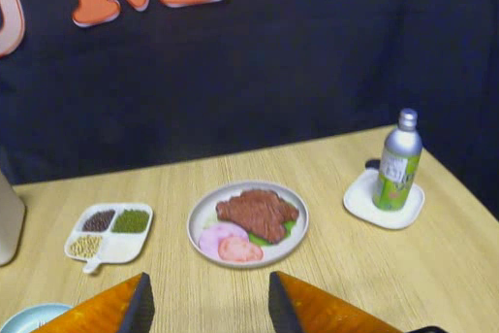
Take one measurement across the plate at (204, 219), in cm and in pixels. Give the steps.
True span ≈ 20.6 cm
Opposite edges: (187, 224), (307, 224)
Span in the image = 307 - 187 = 120 px
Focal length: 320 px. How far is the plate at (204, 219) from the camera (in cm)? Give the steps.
Distance = focal length * true span / span in the image = 320 * 20.6 / 120 = 54.9 cm
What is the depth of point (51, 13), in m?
0.62
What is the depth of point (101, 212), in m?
0.62
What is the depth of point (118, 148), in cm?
85.3
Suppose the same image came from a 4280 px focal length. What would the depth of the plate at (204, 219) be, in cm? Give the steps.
Distance = focal length * true span / span in the image = 4280 * 20.6 / 120 = 734.7 cm
